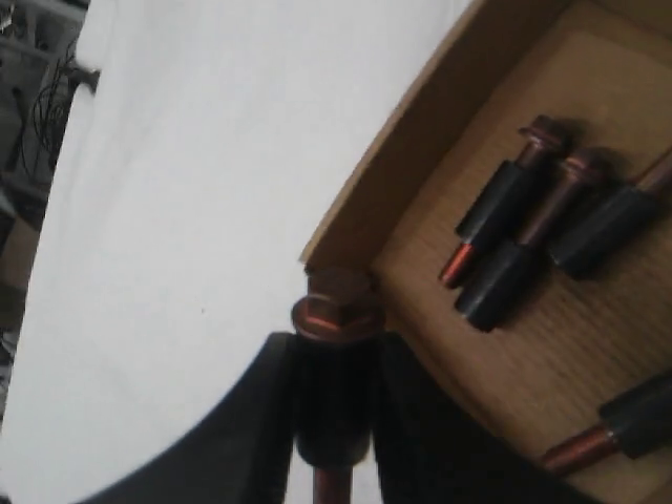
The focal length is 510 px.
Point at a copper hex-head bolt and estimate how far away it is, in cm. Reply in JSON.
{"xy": [341, 310], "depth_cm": 10.6}
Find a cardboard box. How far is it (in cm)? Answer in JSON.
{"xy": [586, 62], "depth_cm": 20.1}
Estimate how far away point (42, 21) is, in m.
2.505
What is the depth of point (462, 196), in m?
0.224
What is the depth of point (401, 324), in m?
0.234
